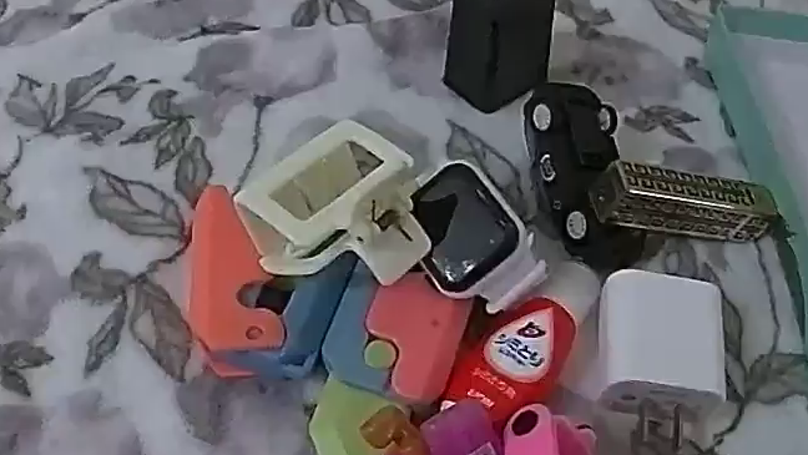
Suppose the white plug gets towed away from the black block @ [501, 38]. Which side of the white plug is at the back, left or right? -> left
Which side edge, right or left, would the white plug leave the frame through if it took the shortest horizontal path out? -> right
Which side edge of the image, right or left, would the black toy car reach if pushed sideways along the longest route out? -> left
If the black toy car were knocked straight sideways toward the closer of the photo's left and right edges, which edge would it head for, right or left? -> right
